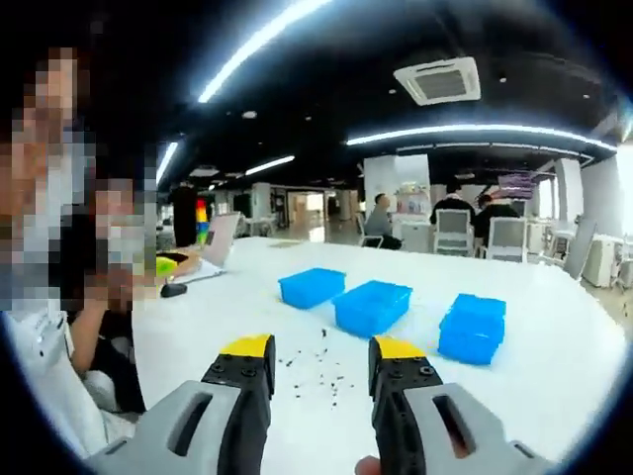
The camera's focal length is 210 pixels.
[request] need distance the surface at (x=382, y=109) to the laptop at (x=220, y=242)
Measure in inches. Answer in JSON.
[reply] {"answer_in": 123.5}
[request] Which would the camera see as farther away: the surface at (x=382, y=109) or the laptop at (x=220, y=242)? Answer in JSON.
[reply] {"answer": "surface at (x=382, y=109)"}
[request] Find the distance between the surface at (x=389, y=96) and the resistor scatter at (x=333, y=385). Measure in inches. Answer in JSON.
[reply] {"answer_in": 126.2}
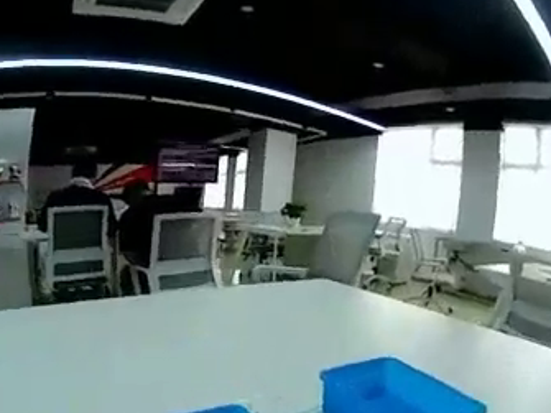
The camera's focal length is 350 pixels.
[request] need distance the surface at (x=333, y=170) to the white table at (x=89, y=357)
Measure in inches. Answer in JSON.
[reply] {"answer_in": 209.8}
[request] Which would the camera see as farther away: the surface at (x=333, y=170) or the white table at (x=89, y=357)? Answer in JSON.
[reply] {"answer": "surface at (x=333, y=170)"}
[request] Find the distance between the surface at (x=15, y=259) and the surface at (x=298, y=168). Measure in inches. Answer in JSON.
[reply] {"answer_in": 181.7}
